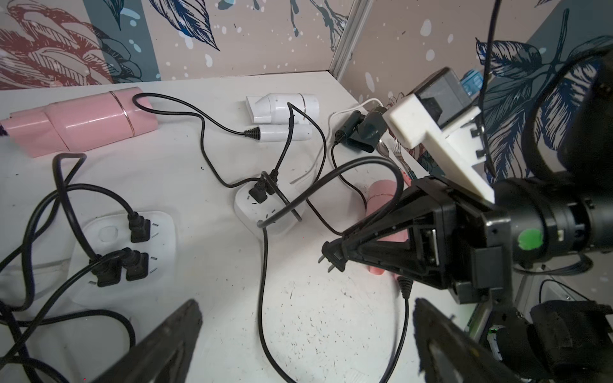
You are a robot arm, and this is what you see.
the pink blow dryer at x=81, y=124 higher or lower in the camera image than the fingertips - higher
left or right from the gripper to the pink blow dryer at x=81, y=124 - left
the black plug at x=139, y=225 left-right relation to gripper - left
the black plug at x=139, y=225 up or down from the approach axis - down
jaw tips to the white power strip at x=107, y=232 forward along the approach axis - 14cm
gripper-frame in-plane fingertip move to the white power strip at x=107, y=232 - 23cm left, then 7cm down
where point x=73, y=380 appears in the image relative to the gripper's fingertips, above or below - below
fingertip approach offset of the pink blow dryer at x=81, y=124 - 24cm
